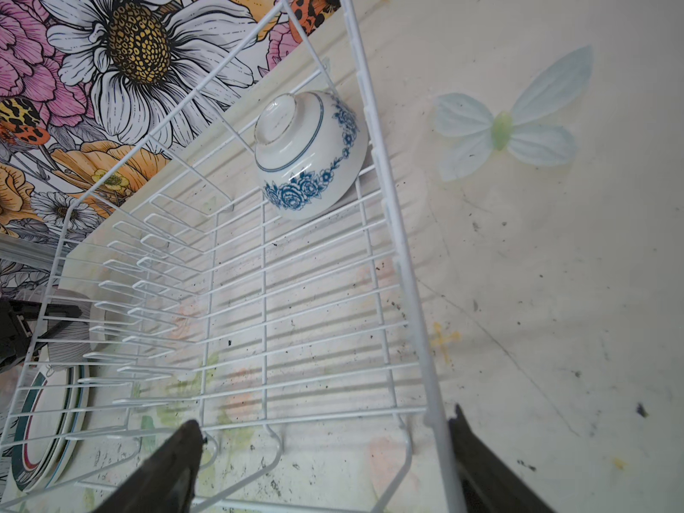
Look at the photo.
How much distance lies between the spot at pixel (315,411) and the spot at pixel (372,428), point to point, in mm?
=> Roughly 50 millimeters in a straight line.
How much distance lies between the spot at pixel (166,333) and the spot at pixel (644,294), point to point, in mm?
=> Roughly 457 millimeters in a straight line.
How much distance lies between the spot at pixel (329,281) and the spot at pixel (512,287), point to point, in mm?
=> Roughly 141 millimeters in a straight line.
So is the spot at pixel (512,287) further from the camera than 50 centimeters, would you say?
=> no
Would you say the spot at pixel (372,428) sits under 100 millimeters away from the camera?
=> no
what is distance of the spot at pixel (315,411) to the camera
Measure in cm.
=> It's roughly 22.9 centimeters from the lens.
